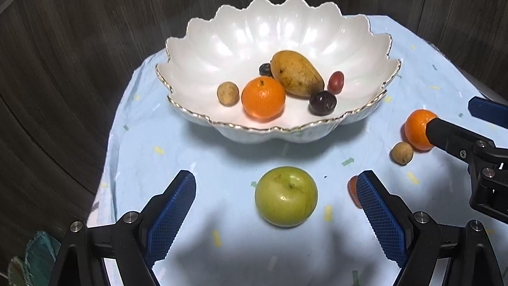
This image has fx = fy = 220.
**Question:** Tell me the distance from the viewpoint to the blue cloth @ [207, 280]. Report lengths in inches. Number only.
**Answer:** 5.1

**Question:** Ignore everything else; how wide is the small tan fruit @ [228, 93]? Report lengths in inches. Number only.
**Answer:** 1.0

